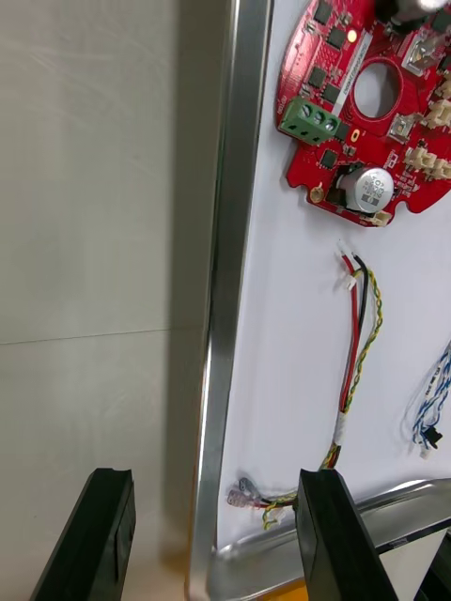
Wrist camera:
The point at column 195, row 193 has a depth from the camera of 5.4 in.
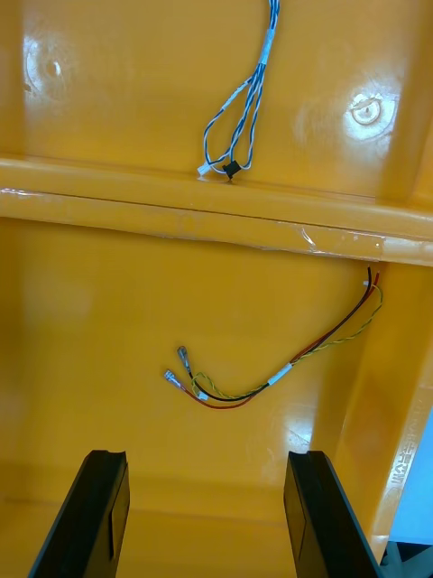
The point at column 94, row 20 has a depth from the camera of 8.8 in.
